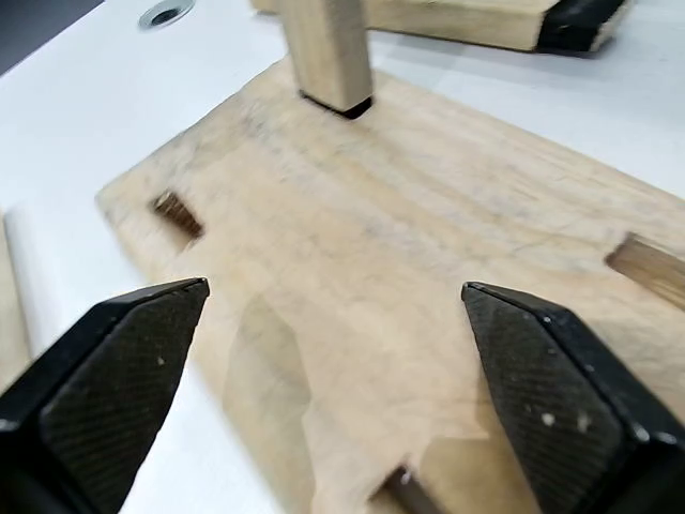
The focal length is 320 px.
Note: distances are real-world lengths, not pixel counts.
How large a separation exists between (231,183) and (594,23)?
0.631ft

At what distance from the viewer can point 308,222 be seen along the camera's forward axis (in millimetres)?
133

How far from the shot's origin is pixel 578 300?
101 millimetres

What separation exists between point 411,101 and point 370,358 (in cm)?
12.6

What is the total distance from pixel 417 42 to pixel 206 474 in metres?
0.257

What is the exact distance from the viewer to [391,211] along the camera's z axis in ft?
0.420

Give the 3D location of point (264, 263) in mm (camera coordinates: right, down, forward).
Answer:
(-31, -4, 128)

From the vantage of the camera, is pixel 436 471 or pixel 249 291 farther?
pixel 249 291

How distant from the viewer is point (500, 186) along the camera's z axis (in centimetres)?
12.4

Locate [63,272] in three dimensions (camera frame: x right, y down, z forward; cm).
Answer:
(-15.0, -0.1, 17.5)

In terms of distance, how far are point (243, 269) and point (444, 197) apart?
0.084 m

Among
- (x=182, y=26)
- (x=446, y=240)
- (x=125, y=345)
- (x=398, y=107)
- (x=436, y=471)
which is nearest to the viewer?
(x=125, y=345)

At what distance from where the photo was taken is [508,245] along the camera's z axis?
4.44 inches

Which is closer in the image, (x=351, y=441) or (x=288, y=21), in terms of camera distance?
(x=351, y=441)

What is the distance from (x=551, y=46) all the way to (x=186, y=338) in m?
0.223

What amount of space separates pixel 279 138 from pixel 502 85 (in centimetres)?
12.4

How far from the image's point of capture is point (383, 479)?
90 millimetres

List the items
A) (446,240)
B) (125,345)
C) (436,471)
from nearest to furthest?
(125,345), (436,471), (446,240)

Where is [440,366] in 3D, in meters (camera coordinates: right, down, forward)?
(0.028, 0.026, 0.092)

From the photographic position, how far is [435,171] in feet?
0.438

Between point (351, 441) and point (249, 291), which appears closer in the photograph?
point (351, 441)

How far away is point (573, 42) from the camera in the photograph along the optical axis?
16.4 cm

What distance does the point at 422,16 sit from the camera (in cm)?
19.3
